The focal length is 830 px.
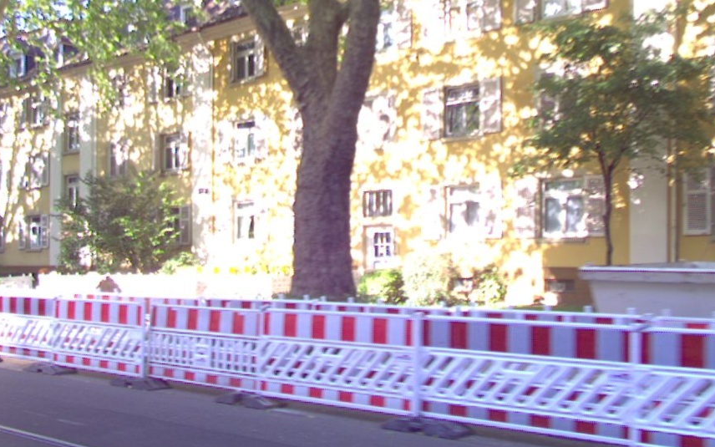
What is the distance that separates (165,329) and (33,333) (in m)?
5.46

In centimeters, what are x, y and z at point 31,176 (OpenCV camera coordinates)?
(-1612, -224, 4009)

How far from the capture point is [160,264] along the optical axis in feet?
101

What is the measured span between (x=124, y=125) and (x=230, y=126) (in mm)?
7187

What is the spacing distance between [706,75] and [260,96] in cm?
1573

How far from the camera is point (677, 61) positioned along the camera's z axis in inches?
713

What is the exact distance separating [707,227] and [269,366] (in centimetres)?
1361

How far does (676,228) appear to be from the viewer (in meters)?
21.1

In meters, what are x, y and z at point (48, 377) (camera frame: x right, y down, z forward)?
(-4.35, 2.10, 11.37)

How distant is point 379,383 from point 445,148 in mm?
15888

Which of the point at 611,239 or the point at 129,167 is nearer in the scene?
the point at 611,239

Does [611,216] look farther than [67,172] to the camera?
No

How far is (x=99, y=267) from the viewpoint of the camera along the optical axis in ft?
101

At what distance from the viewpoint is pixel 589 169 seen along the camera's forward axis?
2255cm

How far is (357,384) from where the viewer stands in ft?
33.1

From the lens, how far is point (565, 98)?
18827 millimetres

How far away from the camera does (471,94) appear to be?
25.2 metres

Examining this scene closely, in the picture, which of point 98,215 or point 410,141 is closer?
point 410,141

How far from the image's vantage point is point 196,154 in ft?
104

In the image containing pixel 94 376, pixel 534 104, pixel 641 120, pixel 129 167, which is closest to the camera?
pixel 94 376

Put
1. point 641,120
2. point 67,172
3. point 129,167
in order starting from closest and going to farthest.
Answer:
point 641,120 < point 129,167 < point 67,172

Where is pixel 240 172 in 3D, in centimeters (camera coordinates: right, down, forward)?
(-435, -181, 3038)

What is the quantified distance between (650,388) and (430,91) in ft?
57.9
